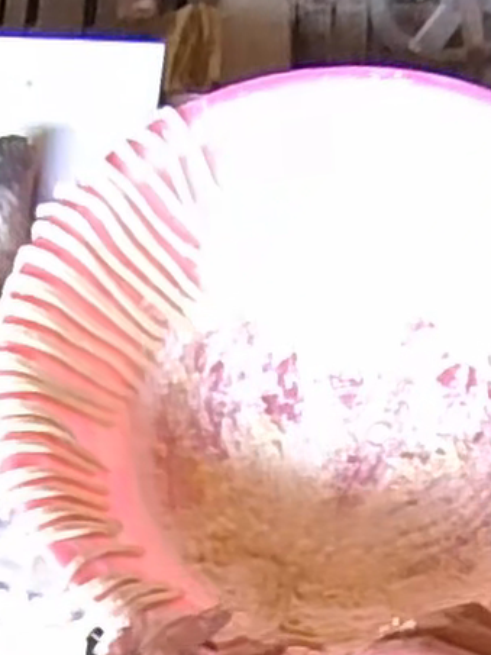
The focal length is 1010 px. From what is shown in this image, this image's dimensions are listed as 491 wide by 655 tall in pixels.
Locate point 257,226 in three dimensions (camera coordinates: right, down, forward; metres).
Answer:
(0.009, -0.069, 0.722)

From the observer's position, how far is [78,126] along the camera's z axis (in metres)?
0.823

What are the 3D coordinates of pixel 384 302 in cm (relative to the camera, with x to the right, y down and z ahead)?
(10.1, -1.7, 73.0)

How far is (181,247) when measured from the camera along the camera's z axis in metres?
0.720

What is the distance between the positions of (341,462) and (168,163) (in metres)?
0.229

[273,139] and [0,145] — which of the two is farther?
[0,145]

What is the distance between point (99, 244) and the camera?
0.669 meters

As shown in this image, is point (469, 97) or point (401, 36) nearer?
point (469, 97)

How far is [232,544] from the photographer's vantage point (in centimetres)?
65.4

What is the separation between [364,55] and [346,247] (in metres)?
0.550

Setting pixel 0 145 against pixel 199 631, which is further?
pixel 0 145

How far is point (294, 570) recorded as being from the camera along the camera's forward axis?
64.5 centimetres

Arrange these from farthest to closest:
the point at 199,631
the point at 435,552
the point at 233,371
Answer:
the point at 233,371
the point at 435,552
the point at 199,631

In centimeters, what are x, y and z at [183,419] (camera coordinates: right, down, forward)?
(-4.3, 6.5, 70.5)

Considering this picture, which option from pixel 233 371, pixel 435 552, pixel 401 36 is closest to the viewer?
pixel 435 552

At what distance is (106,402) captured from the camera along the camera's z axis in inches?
26.01

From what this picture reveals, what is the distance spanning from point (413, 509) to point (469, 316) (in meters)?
0.150

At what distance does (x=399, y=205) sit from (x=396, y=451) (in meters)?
0.174

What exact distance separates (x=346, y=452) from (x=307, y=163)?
7.88 inches

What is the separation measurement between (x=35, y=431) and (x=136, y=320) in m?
0.140

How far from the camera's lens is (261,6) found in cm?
120.1

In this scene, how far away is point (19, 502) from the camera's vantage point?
0.572 metres

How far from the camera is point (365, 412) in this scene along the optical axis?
69.7 cm
